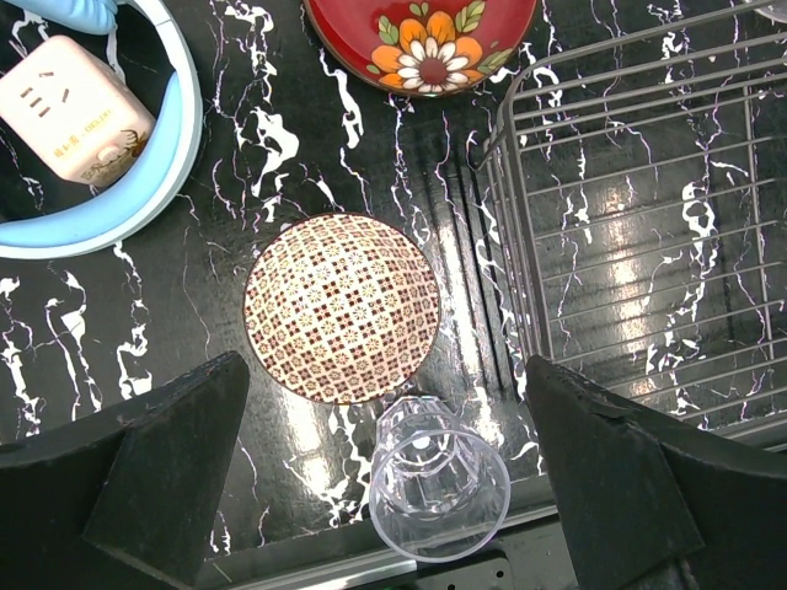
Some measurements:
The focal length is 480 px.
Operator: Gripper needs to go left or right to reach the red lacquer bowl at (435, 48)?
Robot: Right, as far as I can tell.
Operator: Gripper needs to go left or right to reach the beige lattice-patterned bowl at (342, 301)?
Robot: Left, as far as I can tell.
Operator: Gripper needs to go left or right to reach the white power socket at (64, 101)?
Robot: Left, as far as I can tell.
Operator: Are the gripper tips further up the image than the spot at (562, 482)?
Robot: Yes.
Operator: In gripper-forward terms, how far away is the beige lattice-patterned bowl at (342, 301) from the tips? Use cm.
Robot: It's 8.6 cm.
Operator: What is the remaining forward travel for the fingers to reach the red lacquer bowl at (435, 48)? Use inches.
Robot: That'd be 10.1 in.
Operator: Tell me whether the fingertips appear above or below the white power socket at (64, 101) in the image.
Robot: In the image, the fingertips are below the white power socket at (64, 101).
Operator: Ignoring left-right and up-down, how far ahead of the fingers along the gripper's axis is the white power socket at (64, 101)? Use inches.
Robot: About 6.5 in, forward only.
